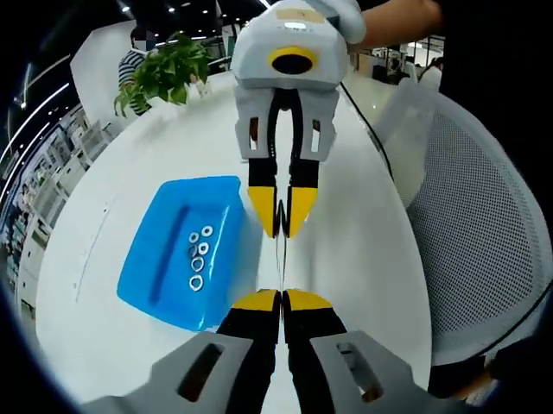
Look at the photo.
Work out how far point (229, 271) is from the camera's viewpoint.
approximately 17.8 cm
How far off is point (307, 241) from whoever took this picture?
approximately 20.3 cm
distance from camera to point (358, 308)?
approximately 14.9 cm
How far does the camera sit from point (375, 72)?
approximately 342.5 cm
